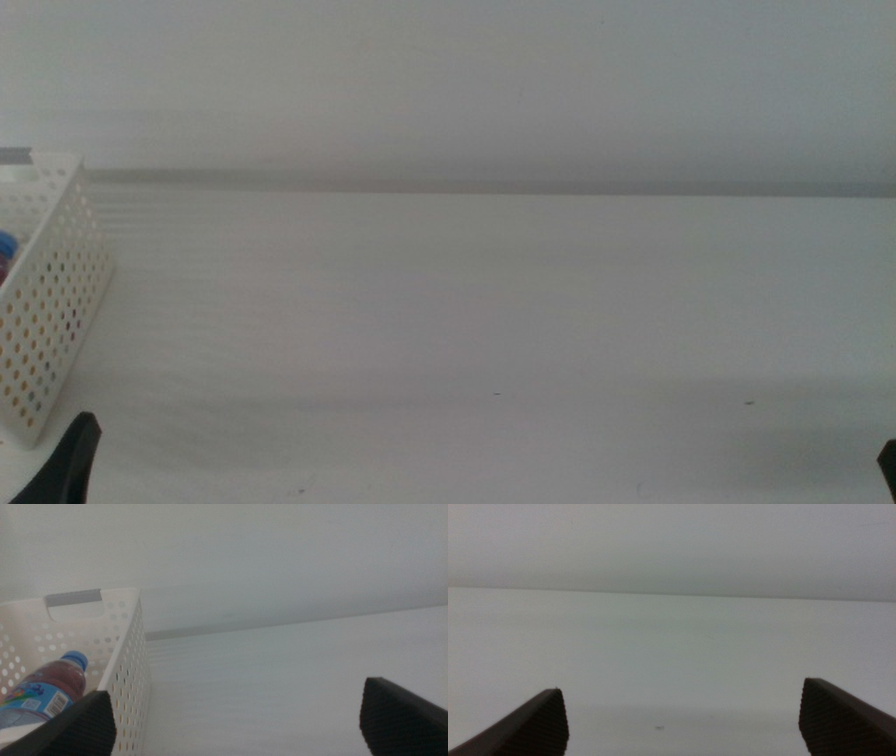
the blue-capped bottle at 42,692 approach depth from the fingertips: 153 millimeters.
TCP lateral offset to the blue-capped bottle at 42,692: 170 millimeters to the left.
